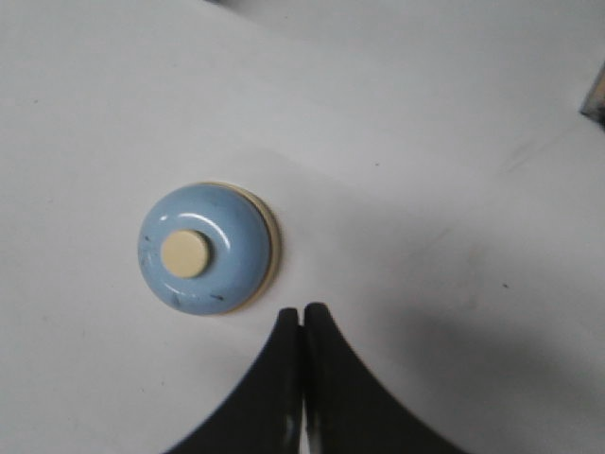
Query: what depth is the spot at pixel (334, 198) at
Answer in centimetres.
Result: 22.8 centimetres
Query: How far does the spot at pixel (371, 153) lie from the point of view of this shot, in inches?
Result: 8.9 inches
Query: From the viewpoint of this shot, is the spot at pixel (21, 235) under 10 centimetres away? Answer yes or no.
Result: No
